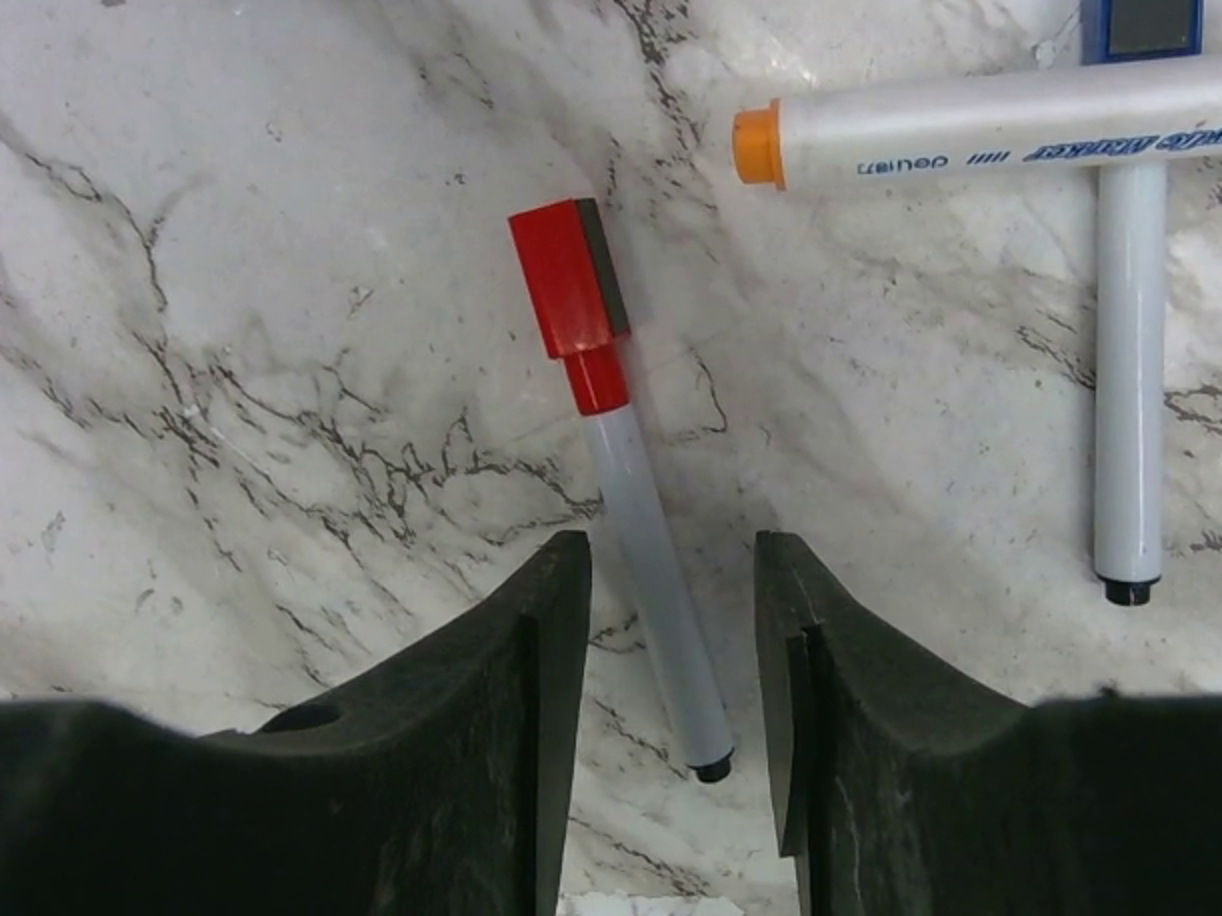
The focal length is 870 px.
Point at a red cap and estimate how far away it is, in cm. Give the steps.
Position in the image: (557, 231)
Opposite edges: (550, 206), (609, 408)
Apparent span = √((609 - 550)² + (408 - 206)²) = 210 px
Real span ≈ 3.3 cm
Depth = focal length × real span / apparent span = 870 × 3.3 / 210 = 13.7 cm
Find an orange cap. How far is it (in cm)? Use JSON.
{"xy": [759, 121], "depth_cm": 12.0}
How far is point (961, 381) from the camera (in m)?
0.142
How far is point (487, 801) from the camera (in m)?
0.077
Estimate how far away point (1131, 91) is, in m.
0.111
